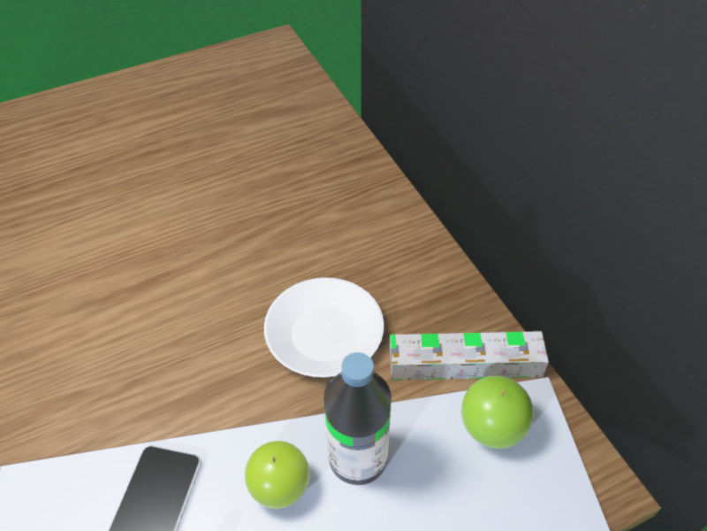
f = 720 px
Going straight from the plate at [323, 326] to the box at [467, 356] covers 19 centimeters.
Of the pair the point at [497, 444] and the plate at [323, 326], the one farther out is the plate at [323, 326].
The point at [348, 358] sits 67 centimeters from the camera.
The bottle at [357, 420] lies at a distance from the point at [558, 347] of about 61 centimeters.
